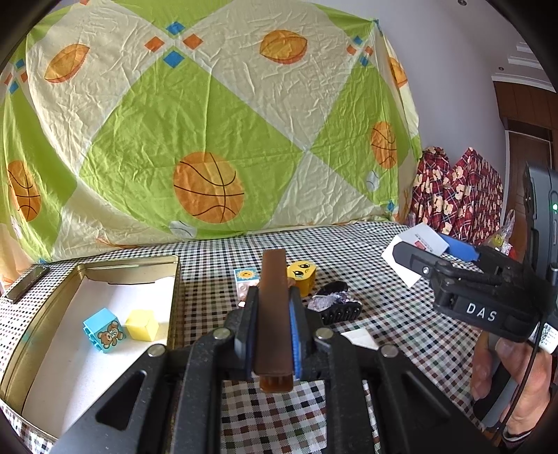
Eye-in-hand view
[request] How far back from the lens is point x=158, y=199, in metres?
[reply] About 0.399 m.
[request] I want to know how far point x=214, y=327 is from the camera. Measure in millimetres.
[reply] Roughly 233 mm from the viewpoint.
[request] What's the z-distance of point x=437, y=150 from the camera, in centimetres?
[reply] It's 68.8 cm away.
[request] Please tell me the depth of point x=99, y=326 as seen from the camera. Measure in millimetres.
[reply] Depth: 156 mm.
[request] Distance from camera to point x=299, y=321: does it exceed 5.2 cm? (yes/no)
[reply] yes
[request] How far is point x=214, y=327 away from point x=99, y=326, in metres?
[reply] It's about 0.139 m.
